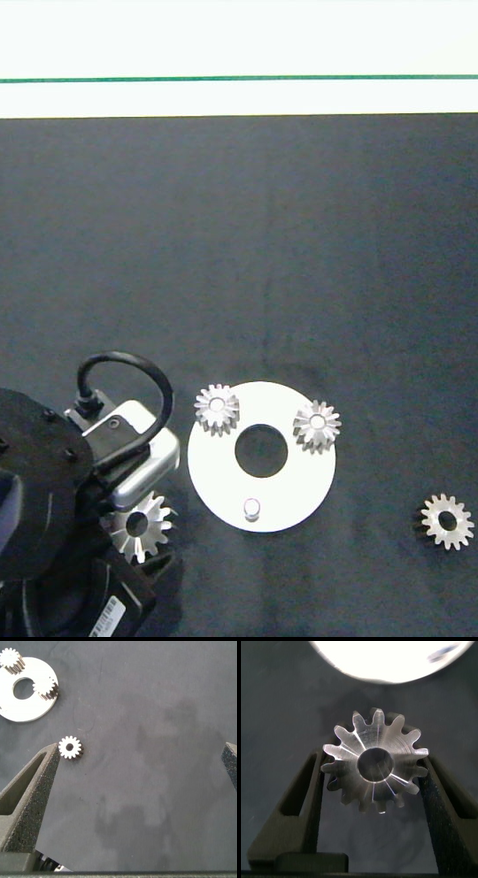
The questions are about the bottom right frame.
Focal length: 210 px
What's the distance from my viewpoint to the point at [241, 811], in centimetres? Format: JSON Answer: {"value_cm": 18.2}
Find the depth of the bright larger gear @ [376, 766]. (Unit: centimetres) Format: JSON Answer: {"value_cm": 10.3}
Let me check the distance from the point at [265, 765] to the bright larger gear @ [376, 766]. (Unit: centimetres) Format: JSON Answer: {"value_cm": 11.2}
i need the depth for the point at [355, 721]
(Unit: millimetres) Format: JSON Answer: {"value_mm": 98}
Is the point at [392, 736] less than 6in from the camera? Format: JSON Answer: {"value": true}
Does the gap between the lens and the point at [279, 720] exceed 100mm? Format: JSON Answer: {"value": true}
